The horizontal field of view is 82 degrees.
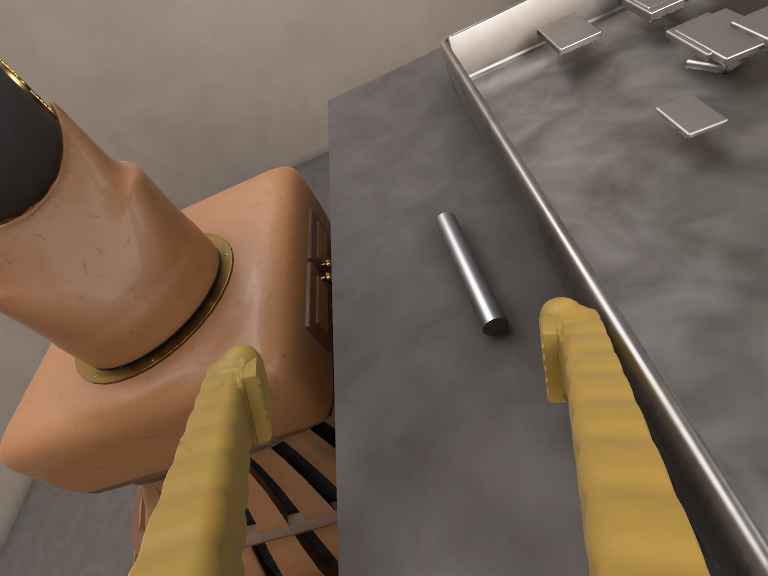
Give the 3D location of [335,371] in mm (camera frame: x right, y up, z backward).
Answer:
(-36, -62, -327)

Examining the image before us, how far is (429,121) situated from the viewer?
1.650 feet

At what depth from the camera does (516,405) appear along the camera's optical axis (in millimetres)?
258

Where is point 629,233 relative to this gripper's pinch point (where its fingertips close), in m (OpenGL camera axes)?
(0.156, 0.073, -0.064)

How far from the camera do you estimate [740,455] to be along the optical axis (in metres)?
0.197

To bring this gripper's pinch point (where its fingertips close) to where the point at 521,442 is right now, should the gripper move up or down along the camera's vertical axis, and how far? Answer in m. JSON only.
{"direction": "down", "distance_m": 0.049}

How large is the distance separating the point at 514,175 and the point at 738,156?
0.492ft

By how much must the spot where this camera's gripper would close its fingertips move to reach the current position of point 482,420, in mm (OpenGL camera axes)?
(49, -42, -29)

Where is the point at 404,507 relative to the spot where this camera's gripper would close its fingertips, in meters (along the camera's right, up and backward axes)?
(0.002, -0.086, -0.015)

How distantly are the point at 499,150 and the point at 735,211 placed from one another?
15.7cm

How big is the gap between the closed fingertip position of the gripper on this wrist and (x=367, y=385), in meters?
0.086

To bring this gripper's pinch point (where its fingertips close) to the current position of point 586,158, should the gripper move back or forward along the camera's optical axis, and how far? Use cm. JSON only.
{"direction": "forward", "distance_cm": 12.5}

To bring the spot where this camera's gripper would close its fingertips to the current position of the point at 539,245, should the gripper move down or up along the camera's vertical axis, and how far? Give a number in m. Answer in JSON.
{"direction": "up", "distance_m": 0.067}

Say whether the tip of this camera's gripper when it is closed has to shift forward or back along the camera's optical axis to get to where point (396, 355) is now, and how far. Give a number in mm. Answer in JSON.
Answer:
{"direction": "forward", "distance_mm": 83}

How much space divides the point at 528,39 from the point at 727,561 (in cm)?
50.4

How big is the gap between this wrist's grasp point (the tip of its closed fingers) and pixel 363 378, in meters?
0.090

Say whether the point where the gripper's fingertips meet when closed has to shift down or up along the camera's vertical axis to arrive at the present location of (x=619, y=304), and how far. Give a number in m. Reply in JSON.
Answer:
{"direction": "up", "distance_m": 0.027}

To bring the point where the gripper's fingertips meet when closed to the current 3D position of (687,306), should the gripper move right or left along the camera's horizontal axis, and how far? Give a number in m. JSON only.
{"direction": "right", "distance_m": 0.163}

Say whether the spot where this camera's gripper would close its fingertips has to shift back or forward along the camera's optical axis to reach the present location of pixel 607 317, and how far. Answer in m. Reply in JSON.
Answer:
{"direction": "back", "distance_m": 0.024}

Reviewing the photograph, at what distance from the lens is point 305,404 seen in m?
0.432
